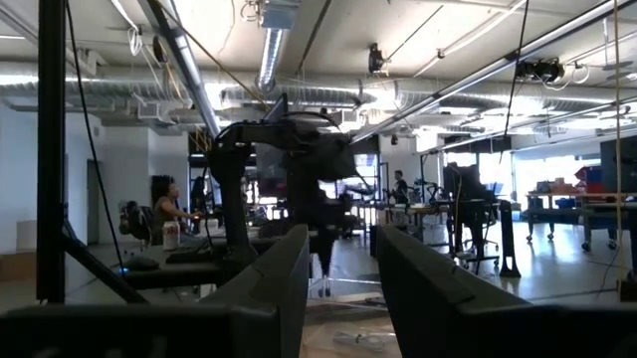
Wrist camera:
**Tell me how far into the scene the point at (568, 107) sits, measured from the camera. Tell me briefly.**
The distance between the lens and the point at (568, 107) is 516 cm.

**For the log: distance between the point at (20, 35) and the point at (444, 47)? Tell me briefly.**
The point at (20, 35) and the point at (444, 47) are 443 cm apart.

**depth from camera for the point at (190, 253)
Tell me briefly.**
The range from the camera to the point at (190, 253) is 115 cm.

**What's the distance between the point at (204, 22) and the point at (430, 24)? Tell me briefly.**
The real-world distance between the point at (204, 22) and the point at (430, 24) is approximately 231 cm.

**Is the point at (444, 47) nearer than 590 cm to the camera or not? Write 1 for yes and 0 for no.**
1

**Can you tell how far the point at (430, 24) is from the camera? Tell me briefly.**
The distance between the lens and the point at (430, 24) is 336 cm.

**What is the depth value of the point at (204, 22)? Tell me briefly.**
The point at (204, 22) lies at roughly 314 cm from the camera.

